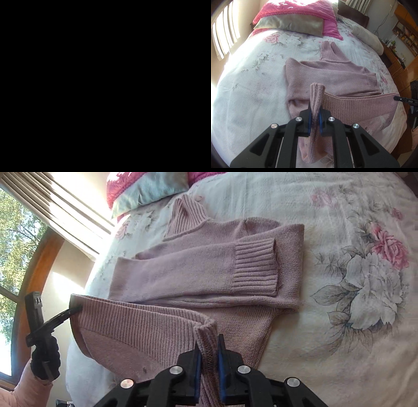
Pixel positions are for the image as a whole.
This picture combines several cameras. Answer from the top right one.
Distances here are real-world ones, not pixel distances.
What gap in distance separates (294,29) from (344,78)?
1.381 feet

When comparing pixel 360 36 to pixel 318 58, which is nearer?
pixel 318 58

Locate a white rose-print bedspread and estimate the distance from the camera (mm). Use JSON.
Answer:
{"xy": [249, 90], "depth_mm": 178}

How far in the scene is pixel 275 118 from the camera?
7.18 inches

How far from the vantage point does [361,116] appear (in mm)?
186

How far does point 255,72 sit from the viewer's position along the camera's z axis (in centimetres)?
21.3

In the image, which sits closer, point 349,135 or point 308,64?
point 349,135

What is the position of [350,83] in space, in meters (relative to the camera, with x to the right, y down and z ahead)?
(0.157, -0.005, 0.329)

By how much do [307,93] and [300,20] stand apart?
1.567ft

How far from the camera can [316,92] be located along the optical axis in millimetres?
111

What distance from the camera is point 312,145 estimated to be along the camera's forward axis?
0.099m

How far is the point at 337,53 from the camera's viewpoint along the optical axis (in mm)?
406

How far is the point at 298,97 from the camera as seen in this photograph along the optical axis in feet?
0.740

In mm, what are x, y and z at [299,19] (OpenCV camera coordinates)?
(-105, -435, 384)

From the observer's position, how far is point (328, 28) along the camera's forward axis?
0.479 metres

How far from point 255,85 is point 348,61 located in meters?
0.437

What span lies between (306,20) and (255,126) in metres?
0.613
